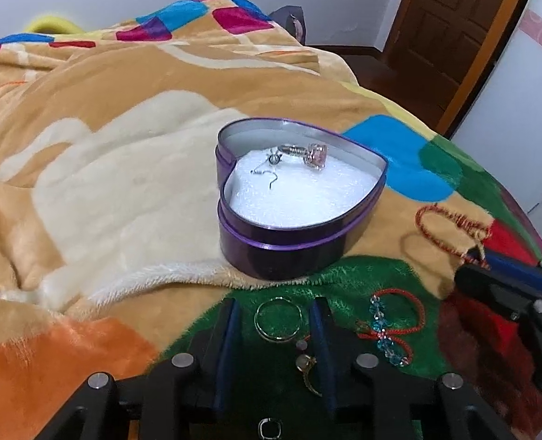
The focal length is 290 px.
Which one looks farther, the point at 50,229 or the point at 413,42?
the point at 413,42

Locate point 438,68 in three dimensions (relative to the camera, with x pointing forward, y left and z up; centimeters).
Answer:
(140.6, -105.7, 98.8)

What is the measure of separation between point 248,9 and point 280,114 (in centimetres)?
50.8

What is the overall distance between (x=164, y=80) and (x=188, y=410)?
0.24 m

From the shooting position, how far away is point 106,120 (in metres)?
0.19

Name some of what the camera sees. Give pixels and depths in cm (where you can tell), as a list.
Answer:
- gold ring (305, 368)
- thin hook earring (274, 158): 16.9 cm
- heart-shaped purple tin (299, 239): 11.6 cm
- thin silver hoop (278, 318)
- pink stone (311, 151): 17.0 cm
- small square ring (268, 429)

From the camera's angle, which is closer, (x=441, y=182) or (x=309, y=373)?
(x=309, y=373)

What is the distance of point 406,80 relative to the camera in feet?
5.56

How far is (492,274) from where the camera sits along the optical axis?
103mm

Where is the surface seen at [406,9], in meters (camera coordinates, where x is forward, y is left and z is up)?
(1.384, -0.902, 1.448)

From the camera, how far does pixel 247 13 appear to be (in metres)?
0.52

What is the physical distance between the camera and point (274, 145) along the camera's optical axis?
6.99 inches

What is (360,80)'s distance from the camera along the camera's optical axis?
1546 mm

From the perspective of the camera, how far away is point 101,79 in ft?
0.65

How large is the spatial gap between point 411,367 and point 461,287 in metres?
0.05

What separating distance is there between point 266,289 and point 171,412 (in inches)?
3.25

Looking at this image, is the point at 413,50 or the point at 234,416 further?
the point at 413,50

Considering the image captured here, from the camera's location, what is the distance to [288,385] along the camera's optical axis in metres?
0.11
